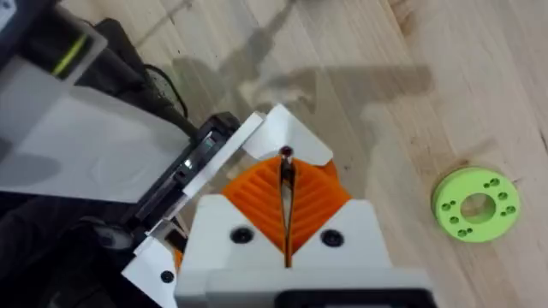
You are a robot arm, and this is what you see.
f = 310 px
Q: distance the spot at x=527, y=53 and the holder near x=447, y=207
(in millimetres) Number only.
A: 183
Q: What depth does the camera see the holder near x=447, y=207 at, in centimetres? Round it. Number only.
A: 36
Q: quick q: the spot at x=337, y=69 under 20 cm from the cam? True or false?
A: false
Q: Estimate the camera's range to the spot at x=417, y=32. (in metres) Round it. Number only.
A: 0.34
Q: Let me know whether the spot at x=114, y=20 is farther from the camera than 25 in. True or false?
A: false
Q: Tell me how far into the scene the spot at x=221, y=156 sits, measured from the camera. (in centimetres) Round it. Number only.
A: 20
